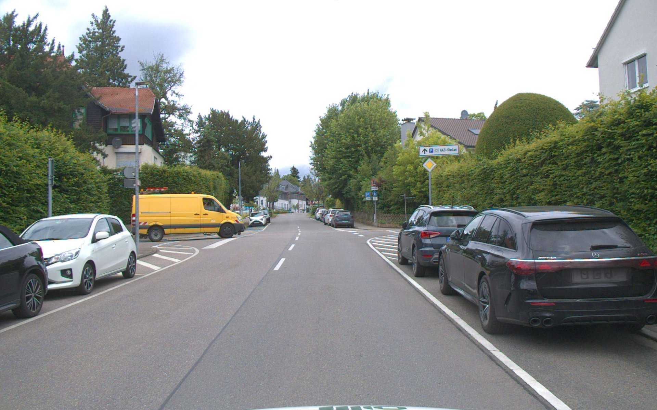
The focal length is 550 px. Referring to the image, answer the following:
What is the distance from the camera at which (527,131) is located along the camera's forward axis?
1750cm

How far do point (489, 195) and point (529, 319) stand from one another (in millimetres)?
12435

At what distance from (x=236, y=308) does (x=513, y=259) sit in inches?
169

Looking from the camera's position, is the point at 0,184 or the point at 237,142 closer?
the point at 0,184

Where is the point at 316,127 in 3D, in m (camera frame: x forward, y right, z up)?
(72.06, -2.22, 9.21)

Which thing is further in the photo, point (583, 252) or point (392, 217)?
point (392, 217)

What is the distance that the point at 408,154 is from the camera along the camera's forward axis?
43.8m

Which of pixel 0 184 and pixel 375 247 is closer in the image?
pixel 0 184

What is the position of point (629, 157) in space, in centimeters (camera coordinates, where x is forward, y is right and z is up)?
(947, 507, 73)

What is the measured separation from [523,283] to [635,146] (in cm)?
485

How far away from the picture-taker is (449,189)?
2375cm

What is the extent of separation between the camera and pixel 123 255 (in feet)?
40.1

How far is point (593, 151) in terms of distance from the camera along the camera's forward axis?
10873mm

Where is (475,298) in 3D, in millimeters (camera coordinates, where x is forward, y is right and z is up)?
(7757, 1991, -1291)

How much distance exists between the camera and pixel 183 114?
66.8m

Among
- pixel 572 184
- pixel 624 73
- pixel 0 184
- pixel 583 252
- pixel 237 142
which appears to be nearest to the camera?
pixel 583 252

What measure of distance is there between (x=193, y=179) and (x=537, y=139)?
106 ft

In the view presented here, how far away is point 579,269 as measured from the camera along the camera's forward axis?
5889 millimetres

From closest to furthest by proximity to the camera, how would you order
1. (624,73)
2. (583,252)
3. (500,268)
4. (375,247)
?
(583,252) → (500,268) → (375,247) → (624,73)

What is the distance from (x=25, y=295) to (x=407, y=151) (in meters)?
39.0

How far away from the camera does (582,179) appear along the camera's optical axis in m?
11.4

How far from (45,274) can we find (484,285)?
23.6 feet

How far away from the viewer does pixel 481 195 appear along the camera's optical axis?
18791 mm
